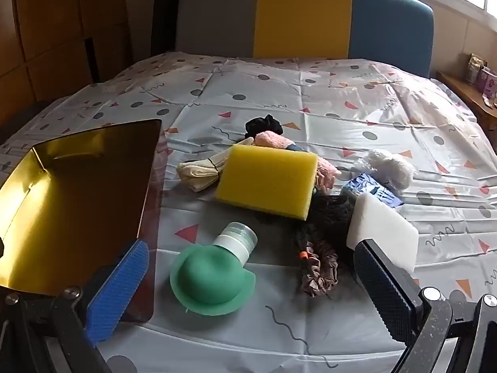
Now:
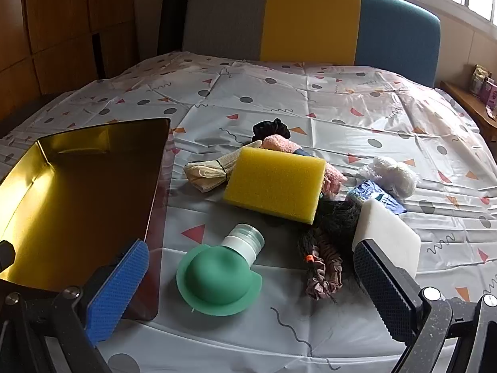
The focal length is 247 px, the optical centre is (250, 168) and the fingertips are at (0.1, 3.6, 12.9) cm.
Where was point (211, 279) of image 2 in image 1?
[204, 279]
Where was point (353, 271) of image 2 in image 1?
[350, 269]
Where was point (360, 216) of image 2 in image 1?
[354, 210]
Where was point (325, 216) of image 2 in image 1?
[319, 212]
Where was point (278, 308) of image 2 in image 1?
[273, 306]
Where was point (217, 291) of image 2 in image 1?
[210, 290]
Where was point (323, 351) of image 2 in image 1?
[320, 349]
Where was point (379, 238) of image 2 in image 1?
[376, 235]
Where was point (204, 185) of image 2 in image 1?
[197, 184]
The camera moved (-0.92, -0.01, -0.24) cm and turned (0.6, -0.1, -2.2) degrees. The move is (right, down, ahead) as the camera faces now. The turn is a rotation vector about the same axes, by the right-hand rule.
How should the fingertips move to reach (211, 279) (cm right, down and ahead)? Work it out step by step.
In image 1: (204, 279)
Lens distortion: too large to triangulate
Depth ≈ 18.3 cm
Right of the camera ≈ -3.2 cm
Down from the camera ≈ 8.9 cm
From the fingertips = (right, down, depth) - fingertips = (-3.2, 8.9, 18.3) - (0.1, 3.6, 12.9) = (-3.3, 5.3, 5.4) cm
Between the fingers? no
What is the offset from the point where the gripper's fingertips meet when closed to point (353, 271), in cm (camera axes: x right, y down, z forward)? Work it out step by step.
In image 1: (350, 269)
Lens distortion: too large to triangulate
Depth ≈ 22.3 cm
Right of the camera ≈ 10.6 cm
Down from the camera ≈ 10.7 cm
From the fingertips = (right, down, depth) - fingertips = (10.6, 10.7, 22.3) - (0.1, 3.6, 12.9) = (10.5, 7.1, 9.4) cm
Between the fingers? no
